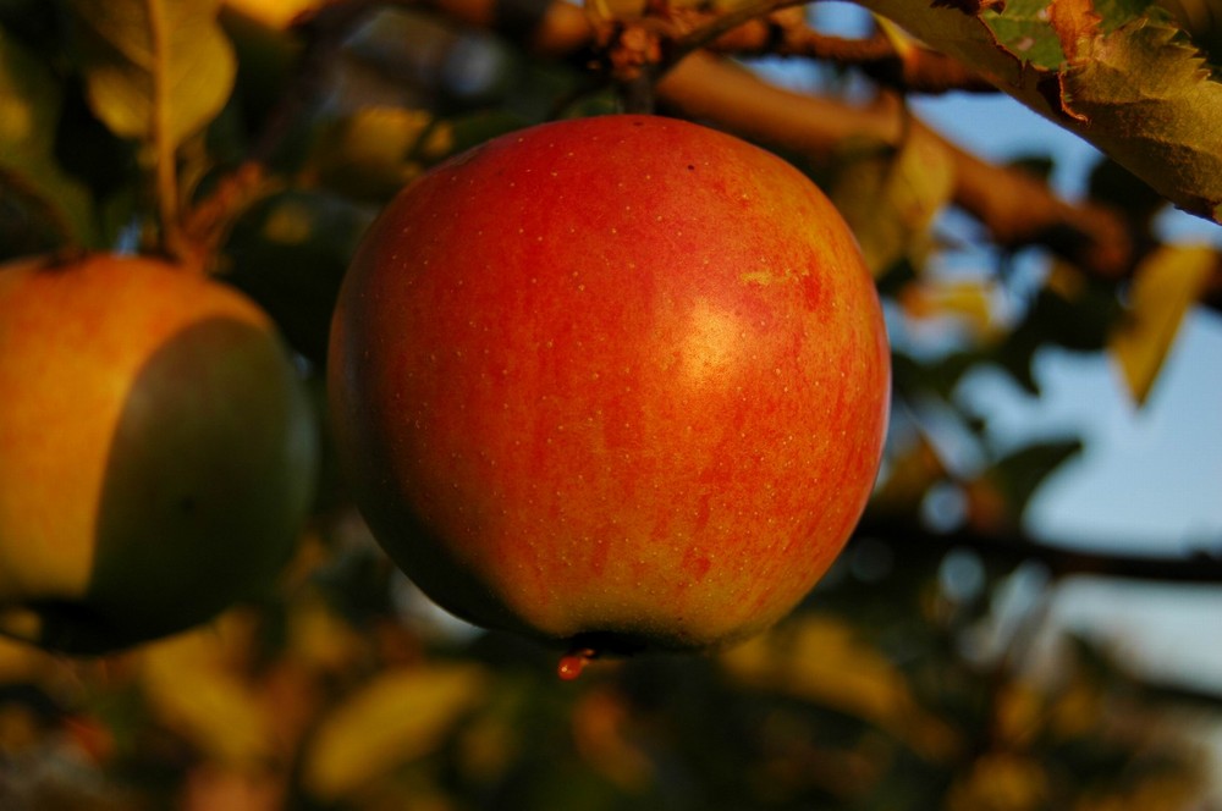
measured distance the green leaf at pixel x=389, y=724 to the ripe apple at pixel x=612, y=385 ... 22 cm
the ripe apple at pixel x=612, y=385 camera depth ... 25 cm
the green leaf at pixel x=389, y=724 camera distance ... 44 cm
